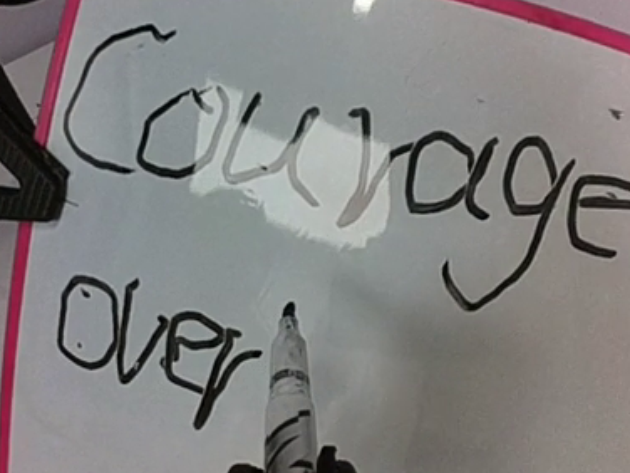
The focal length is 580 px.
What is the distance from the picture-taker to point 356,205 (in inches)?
6.89

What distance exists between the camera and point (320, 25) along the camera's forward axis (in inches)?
6.64

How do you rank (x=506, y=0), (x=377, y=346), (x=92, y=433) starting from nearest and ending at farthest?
(x=506, y=0) < (x=377, y=346) < (x=92, y=433)

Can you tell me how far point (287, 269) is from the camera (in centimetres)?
18.2

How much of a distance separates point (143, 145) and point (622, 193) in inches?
6.08

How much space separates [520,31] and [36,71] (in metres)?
0.65

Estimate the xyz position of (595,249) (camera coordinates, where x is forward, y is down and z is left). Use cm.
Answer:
(16.3, 0.5, -8.6)

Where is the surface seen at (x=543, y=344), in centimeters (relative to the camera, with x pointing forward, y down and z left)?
(17.0, 3.5, -7.2)

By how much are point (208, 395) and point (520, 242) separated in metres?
0.12

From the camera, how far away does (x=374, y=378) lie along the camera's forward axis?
18.2cm

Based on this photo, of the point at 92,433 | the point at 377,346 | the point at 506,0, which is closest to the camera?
the point at 506,0

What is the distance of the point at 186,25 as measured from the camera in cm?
17.6

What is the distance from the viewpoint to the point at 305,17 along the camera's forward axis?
169mm

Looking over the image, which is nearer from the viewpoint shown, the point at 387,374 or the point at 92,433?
the point at 387,374

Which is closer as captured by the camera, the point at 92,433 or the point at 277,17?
the point at 277,17

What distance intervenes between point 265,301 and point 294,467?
0.10 meters

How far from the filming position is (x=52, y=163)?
0.621ft

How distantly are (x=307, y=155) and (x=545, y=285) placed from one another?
0.275 ft

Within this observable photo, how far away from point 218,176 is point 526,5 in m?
0.11

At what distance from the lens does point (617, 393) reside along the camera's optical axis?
16.8cm

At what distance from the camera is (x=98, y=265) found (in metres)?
0.19

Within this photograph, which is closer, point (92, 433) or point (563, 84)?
point (563, 84)

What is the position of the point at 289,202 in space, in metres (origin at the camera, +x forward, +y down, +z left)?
(0.179, -0.011, 0.008)
